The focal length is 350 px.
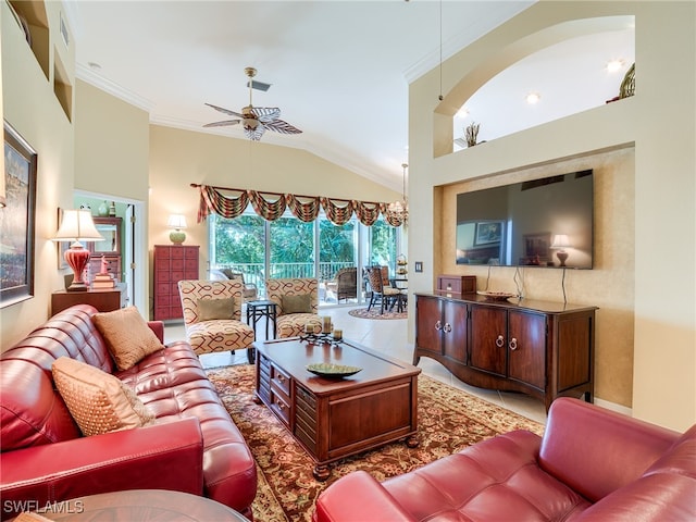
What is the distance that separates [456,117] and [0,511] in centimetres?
554

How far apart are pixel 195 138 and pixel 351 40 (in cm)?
388

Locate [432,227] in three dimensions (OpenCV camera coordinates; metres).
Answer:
(1.02, -0.40, 4.25)

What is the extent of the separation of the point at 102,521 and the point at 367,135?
6373mm

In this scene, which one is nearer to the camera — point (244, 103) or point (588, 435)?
point (588, 435)

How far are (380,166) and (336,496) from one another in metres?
7.45

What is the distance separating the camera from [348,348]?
2.85 meters

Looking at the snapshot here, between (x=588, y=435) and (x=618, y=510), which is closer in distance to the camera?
(x=618, y=510)

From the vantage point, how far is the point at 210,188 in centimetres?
645

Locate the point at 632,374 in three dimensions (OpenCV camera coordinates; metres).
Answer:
(2.18, 0.87, 2.69)

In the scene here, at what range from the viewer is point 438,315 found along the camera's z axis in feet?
11.9

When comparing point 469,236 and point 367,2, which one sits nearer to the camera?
point 367,2

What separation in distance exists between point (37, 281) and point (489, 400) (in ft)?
11.7

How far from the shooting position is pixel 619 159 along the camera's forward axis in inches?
109

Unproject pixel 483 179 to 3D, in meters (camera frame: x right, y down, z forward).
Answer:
(1.46, -0.87, 3.78)

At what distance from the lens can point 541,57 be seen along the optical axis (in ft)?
11.8

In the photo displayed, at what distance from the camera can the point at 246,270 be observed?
284 inches

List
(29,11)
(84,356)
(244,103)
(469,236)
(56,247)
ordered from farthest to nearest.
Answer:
(244,103) → (469,236) → (56,247) → (29,11) → (84,356)

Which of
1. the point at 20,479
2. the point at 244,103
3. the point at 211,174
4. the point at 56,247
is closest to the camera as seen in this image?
the point at 20,479

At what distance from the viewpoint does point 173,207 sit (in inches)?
245

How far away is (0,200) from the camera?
2.72 ft

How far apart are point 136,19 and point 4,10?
6.99 feet

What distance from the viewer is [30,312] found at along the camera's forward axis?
88.0 inches
